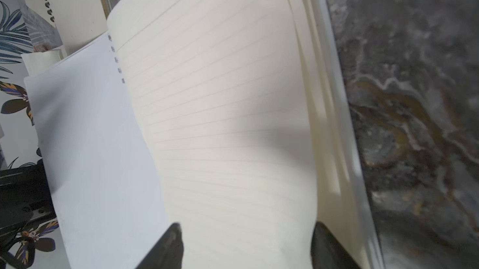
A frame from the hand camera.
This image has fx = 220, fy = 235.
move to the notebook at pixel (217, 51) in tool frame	Left 19mm; up 61mm; forward 62mm
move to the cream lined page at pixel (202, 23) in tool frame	Left 28mm; up 74mm; forward 72mm
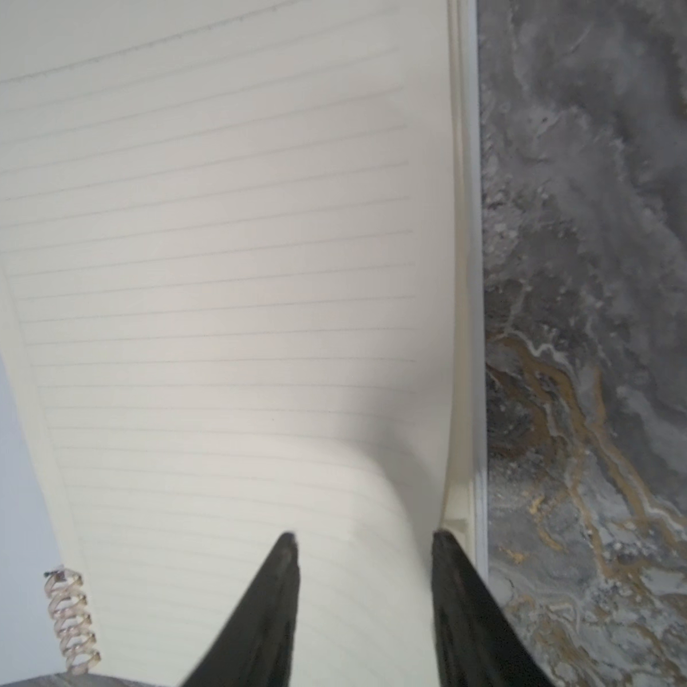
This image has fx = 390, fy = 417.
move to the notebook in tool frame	Left 52mm; up 76mm; forward 59mm
